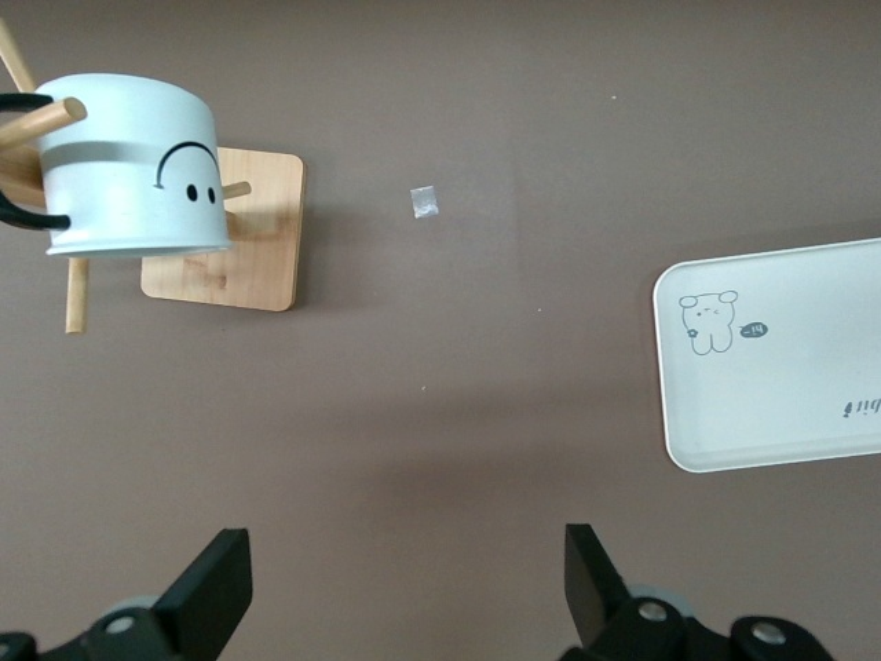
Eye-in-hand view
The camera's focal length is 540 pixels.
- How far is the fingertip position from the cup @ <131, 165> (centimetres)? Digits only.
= 23.3
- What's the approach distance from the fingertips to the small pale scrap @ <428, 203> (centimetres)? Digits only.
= 39.9
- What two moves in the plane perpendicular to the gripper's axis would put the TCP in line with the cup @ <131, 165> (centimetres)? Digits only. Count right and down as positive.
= [-14.8, -13.9]
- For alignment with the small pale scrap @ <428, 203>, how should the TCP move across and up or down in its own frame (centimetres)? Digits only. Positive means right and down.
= [-0.7, -16.5]
